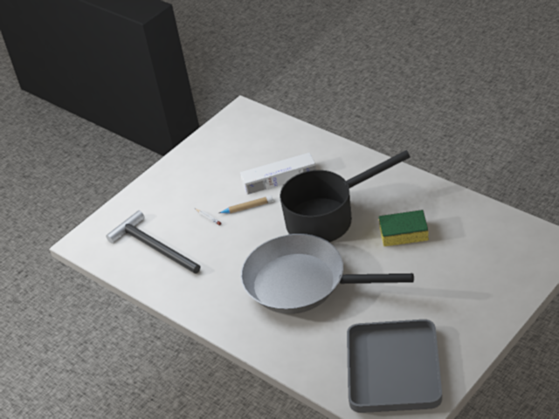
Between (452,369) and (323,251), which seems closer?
(452,369)

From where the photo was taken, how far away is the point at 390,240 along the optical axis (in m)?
2.672

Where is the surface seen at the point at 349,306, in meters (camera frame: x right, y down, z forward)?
(0.160, 0.221, 2.559)

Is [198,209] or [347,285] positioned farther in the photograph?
[198,209]

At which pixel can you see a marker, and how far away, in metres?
[247,204], 2.837 metres

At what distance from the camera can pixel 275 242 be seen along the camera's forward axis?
269.2 centimetres

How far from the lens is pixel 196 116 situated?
13.304 feet

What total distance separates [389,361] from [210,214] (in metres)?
0.671

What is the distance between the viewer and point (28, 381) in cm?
339.2

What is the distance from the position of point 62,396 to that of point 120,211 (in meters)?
0.733

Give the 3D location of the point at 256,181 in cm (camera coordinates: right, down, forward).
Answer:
(-5.9, -7.2, 286.8)

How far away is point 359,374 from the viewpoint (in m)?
2.407

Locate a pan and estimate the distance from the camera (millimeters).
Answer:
(300, 273), 2651 millimeters

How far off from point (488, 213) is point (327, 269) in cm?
42.2

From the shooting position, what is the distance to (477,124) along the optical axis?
4.015m

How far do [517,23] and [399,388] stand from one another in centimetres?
245.5

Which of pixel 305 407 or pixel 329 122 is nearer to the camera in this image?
pixel 305 407

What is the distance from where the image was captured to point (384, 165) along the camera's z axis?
2.735 metres

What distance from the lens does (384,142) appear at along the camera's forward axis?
4.006 m
